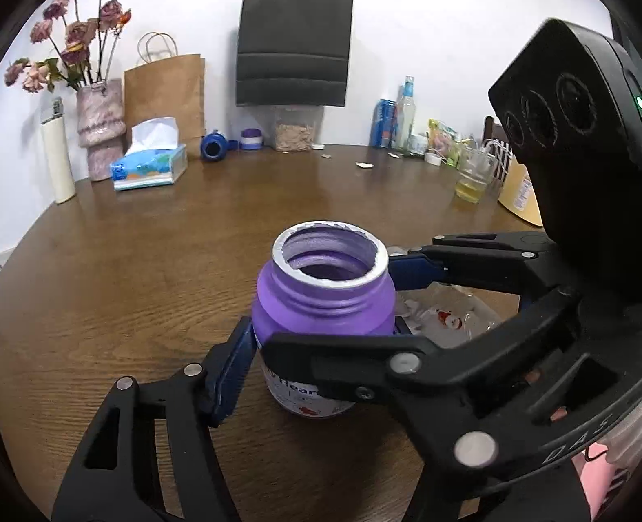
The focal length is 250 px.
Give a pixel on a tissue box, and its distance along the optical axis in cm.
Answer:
[149, 167], 34.5 cm

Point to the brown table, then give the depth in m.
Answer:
(160, 261), 0.222 m

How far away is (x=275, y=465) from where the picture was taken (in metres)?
0.10

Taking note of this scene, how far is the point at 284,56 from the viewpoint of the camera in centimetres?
40.6

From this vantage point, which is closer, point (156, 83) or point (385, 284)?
point (385, 284)

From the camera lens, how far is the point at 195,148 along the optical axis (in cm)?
49.5

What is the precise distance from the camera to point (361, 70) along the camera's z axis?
0.59m

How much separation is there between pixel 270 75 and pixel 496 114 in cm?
50.7

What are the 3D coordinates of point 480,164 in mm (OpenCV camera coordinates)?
(329, -198, 416)

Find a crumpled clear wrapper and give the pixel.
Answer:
(445, 318)

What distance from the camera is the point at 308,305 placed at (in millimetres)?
80

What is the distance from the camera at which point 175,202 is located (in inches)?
12.75

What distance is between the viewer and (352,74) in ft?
1.93

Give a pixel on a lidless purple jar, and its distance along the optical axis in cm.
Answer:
(325,298), 7.9 cm

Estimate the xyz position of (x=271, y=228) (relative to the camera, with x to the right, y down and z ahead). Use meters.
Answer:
(-0.058, -0.038, 0.290)

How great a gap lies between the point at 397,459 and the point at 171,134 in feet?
1.80

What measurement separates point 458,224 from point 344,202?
7.52 inches

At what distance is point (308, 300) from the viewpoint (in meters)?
0.08

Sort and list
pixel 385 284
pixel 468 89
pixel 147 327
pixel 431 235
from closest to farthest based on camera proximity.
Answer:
1. pixel 385 284
2. pixel 147 327
3. pixel 431 235
4. pixel 468 89

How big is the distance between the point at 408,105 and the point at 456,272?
778 millimetres
